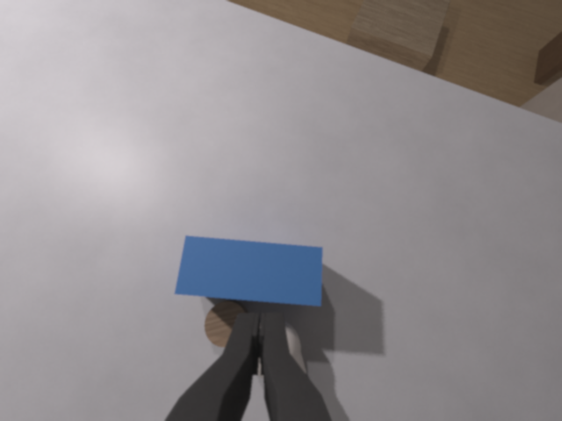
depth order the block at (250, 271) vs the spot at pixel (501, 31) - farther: the spot at pixel (501, 31)
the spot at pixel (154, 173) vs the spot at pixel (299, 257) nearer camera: the spot at pixel (299, 257)
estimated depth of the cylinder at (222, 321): 8.0 inches
